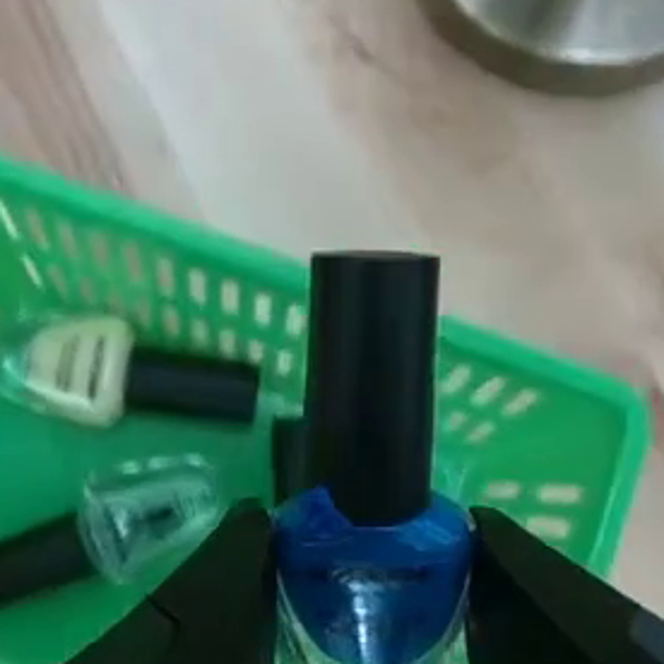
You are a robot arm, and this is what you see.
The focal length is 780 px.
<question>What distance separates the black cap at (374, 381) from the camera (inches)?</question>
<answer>3.4 in</answer>
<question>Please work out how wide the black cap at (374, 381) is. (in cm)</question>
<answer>1.5 cm</answer>
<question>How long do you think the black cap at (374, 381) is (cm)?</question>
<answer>3.0 cm</answer>
